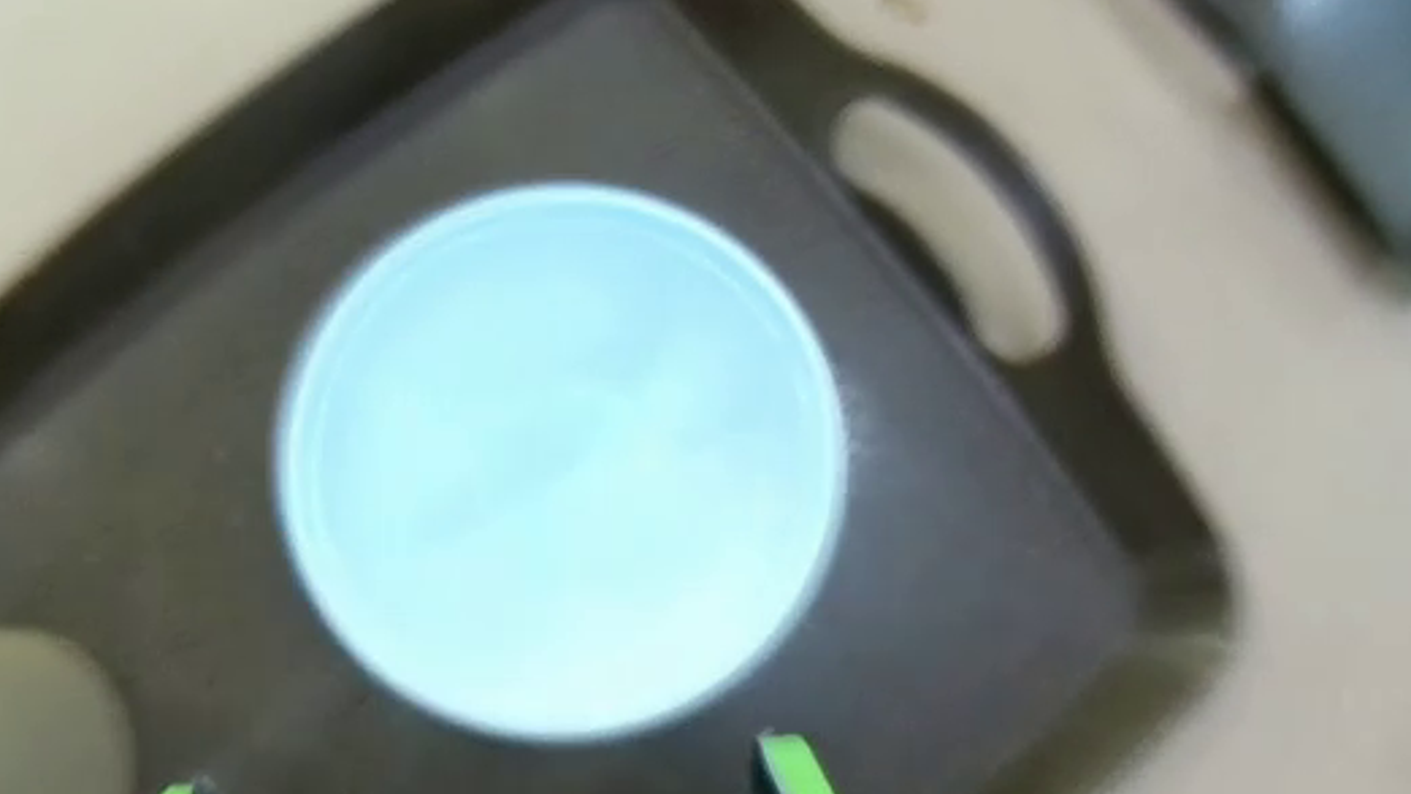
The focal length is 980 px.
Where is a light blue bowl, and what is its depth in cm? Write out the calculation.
Pixel: (564, 467)
Edge pixels: (328, 619), (797, 306)
Apparent size = √((797 − 328)² + (619 − 306)²) = 564 px
Physical size ≈ 11.6 cm
Distance from the camera = focal length × physical size / apparent size = 980 × 11.6 / 564 = 20.2 cm
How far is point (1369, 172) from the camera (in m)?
0.259
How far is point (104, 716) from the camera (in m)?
0.234
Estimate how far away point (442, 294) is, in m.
0.204
